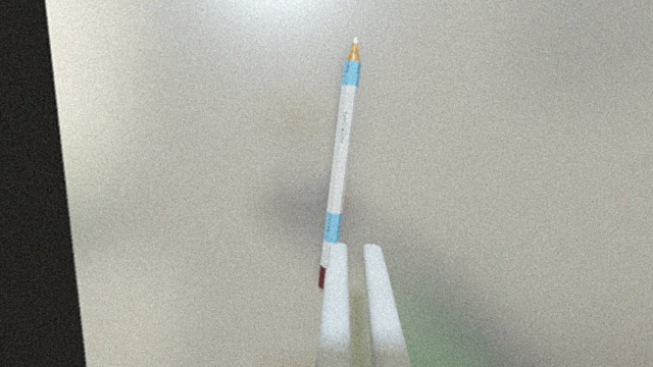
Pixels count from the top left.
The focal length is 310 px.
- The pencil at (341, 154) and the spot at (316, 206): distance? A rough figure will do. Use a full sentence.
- As the crow flies, the pencil at (341, 154) to the spot at (316, 206) is 0.04 metres.
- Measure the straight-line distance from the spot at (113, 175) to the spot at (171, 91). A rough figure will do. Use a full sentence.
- The vector from the spot at (113, 175) to the spot at (171, 91) has a length of 0.06 metres.
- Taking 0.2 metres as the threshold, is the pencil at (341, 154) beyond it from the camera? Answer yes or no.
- no
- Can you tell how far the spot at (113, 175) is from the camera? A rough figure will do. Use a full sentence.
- In this image, the depth of the spot at (113, 175) is roughly 0.17 metres.
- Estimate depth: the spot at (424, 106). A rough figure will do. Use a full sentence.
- Looking through the camera, the spot at (424, 106) is about 0.18 metres away.
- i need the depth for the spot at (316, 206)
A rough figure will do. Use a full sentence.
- The estimated depth of the spot at (316, 206) from the camera is 0.19 metres.
